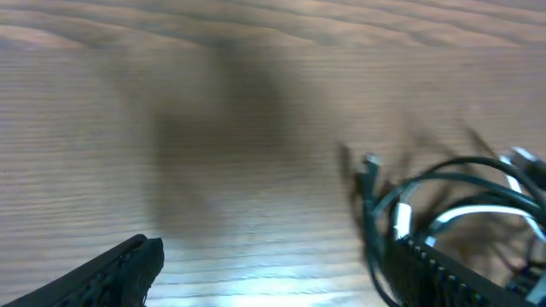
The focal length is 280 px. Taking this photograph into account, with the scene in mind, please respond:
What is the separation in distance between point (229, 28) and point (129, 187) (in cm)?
12.9

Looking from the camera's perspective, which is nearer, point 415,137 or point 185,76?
point 185,76

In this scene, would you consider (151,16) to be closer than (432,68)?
Yes

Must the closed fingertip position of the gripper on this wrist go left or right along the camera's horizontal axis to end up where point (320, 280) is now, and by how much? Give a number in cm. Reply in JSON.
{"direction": "right", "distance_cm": 3.2}

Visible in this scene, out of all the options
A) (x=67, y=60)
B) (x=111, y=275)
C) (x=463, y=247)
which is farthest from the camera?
(x=463, y=247)

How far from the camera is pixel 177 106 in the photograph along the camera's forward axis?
0.615 feet

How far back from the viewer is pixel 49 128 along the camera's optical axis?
173 mm

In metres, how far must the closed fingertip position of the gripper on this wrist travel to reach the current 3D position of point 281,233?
0.095

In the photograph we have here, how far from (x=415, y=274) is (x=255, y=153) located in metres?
0.133

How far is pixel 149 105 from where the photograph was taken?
18.5cm

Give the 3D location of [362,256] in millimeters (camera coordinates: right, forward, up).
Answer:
(61, 195, -72)

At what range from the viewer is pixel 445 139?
0.713ft

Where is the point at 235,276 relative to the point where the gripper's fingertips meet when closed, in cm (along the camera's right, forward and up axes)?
(-2.5, 8.5, -4.6)

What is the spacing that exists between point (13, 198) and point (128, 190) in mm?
65

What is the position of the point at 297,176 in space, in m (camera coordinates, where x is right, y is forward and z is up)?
(0.015, 0.195, -0.016)

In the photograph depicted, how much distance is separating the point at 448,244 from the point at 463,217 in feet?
0.082

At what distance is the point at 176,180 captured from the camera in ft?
0.595

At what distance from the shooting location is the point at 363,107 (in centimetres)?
20.9

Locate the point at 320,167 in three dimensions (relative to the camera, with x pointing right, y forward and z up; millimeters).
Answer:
(32, 198, -10)

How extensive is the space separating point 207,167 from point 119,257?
113 mm

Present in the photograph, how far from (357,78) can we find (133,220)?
0.609 feet

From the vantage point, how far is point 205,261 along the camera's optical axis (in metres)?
0.178

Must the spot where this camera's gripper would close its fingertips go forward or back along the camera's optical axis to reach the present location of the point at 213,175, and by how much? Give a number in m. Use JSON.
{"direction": "forward", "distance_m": 0.090}

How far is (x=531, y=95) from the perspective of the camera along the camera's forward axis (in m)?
0.236

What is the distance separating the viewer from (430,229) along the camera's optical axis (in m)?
0.192

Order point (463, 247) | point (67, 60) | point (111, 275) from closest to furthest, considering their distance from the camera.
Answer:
point (111, 275), point (67, 60), point (463, 247)

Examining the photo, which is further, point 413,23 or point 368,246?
point 413,23
